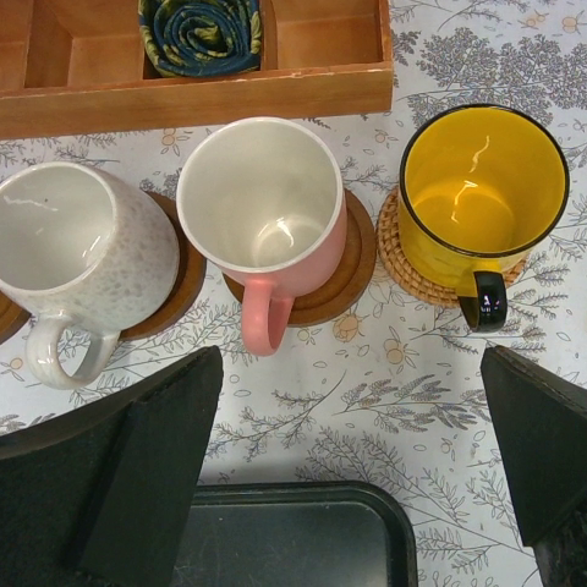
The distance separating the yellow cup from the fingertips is 0.219m.
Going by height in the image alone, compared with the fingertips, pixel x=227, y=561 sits lower.
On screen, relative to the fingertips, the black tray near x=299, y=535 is lower.
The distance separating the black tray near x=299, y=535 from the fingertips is 0.201m.
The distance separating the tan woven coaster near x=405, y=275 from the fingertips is 0.187m.
